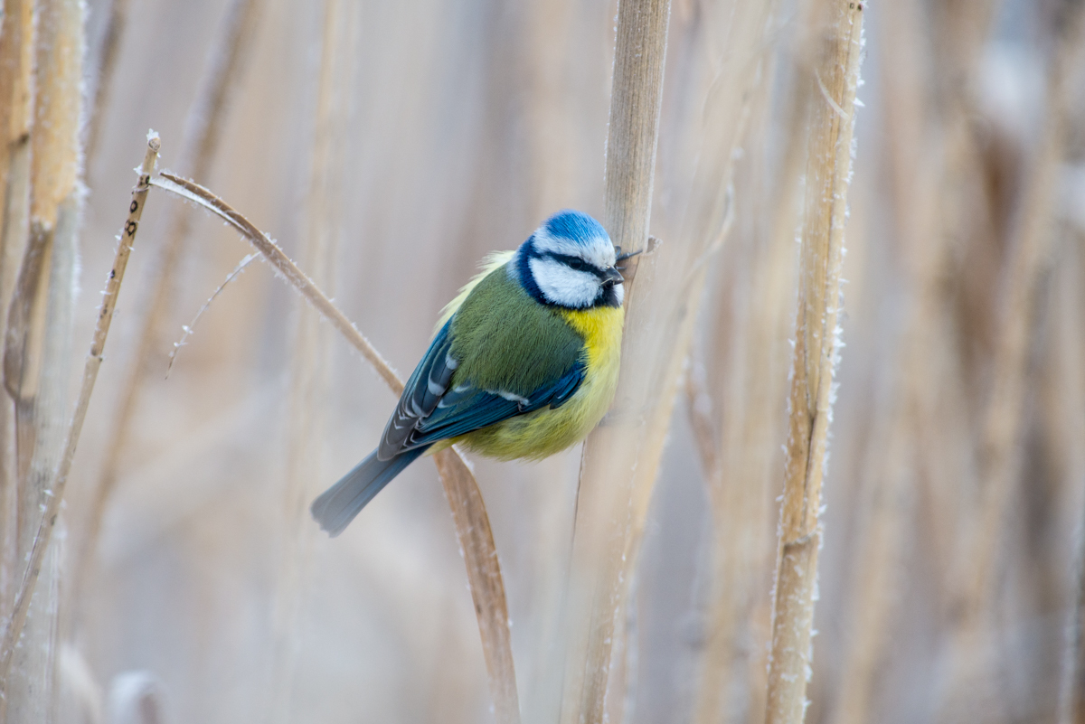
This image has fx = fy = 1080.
1. Depth estimate for the spot at pixel x=903, y=125, please.
34.1 cm
2. Distance between the spot at pixel x=903, y=404 and the blue tit at x=505, y=363 please
12.9 cm
3. Need depth of the spot at pixel x=903, y=404 from the camera.
33.7 cm
4. How far is the blue tit from where the picture was taken?
29.7 cm
5. depth of the spot at pixel x=25, y=372
23.0 cm
